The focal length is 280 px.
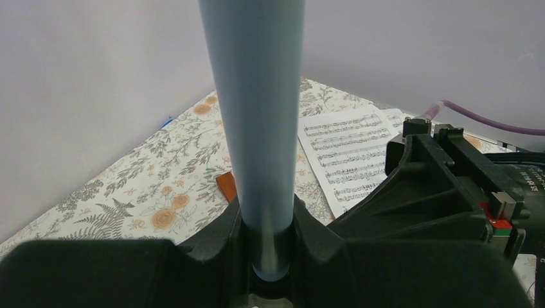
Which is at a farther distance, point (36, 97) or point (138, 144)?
point (138, 144)

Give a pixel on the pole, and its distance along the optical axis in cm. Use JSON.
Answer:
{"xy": [257, 128], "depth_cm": 6.3}

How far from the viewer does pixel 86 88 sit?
454 millimetres

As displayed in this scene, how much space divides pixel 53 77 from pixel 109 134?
13.9 cm

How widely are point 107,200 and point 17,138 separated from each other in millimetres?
159

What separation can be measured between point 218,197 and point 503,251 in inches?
16.38

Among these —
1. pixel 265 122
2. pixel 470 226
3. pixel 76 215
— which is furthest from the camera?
pixel 76 215

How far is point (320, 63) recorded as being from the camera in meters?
0.759

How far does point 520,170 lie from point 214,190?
0.428 metres

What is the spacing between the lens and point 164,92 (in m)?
0.591

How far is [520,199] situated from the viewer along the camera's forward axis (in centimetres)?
13.1

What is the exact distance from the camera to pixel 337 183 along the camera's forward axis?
507 mm

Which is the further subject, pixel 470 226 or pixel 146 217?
pixel 146 217

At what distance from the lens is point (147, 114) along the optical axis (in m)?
0.579

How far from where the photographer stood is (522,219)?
0.132 m

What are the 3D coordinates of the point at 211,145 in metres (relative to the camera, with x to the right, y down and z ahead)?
(-0.130, -0.024, 0.578)

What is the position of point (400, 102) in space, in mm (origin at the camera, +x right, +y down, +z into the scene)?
(324, -140, 703)

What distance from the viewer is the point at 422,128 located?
25.0 cm
